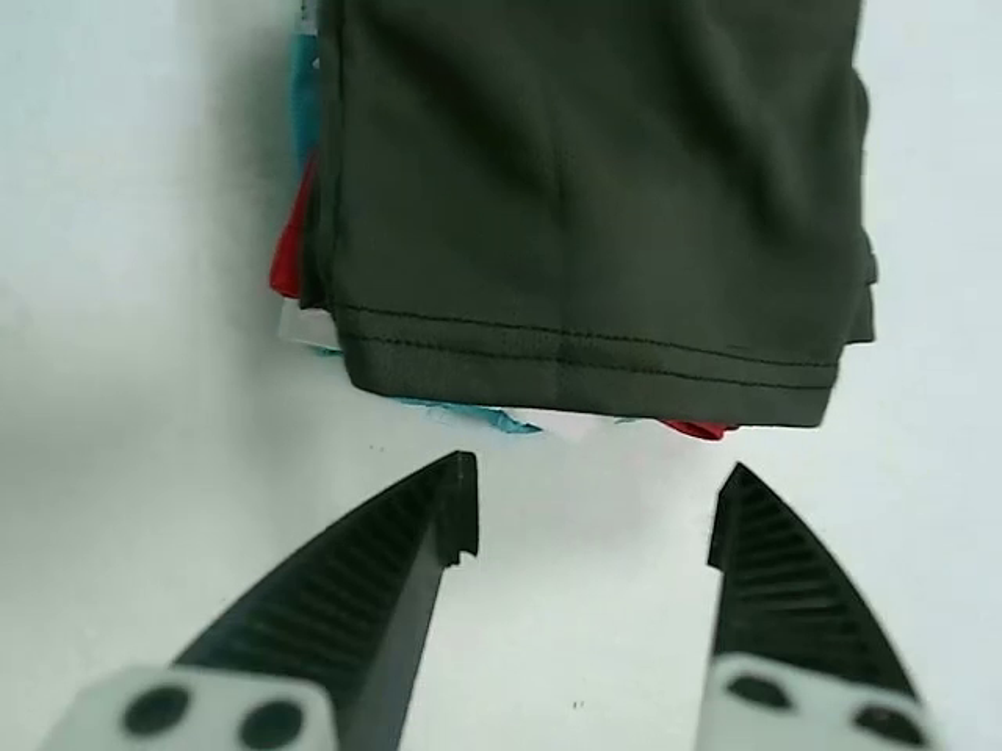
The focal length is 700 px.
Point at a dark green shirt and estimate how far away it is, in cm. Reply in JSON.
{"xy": [595, 172], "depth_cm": 15.6}
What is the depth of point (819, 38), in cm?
18.8
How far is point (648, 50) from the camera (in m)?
0.175
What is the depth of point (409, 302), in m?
0.152
